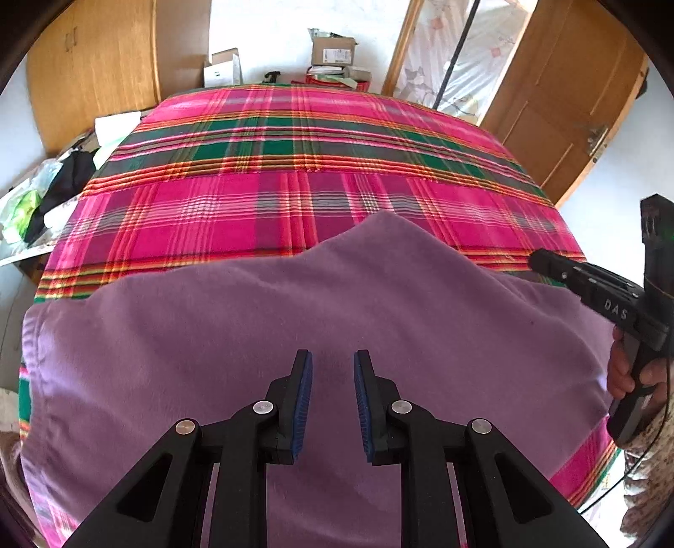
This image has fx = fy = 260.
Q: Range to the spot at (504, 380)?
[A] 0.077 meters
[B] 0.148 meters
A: B
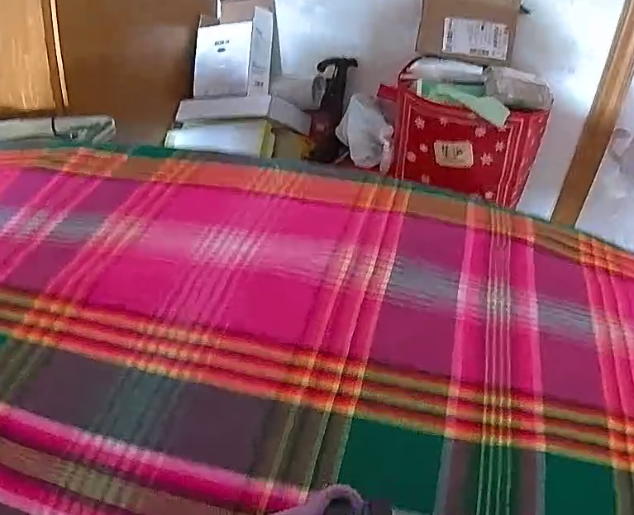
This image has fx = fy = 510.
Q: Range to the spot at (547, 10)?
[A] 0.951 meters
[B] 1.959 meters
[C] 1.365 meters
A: A
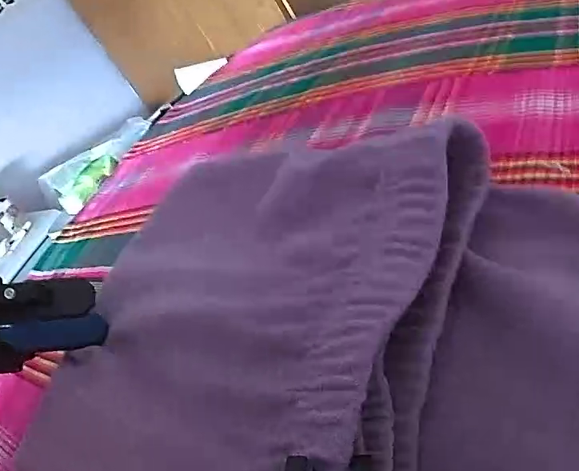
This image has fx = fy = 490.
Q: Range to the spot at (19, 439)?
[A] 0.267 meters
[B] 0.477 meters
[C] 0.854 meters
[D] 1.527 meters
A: A
